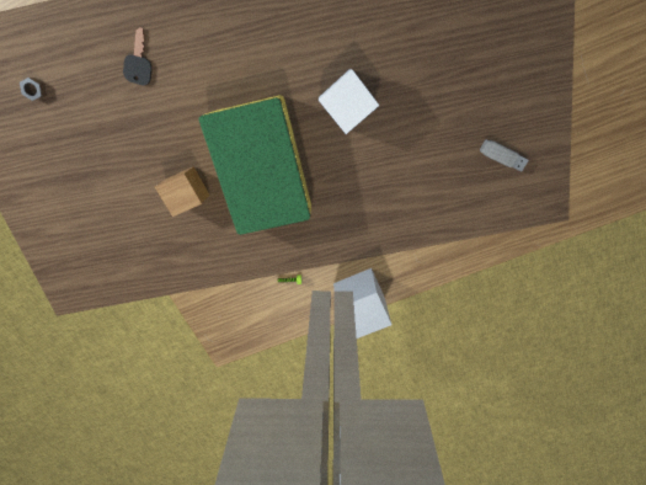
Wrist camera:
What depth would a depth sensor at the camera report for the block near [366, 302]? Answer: roughly 404 millimetres
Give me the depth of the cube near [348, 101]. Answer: roughly 357 millimetres
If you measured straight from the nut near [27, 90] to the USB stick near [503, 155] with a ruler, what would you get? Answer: roughly 424 millimetres
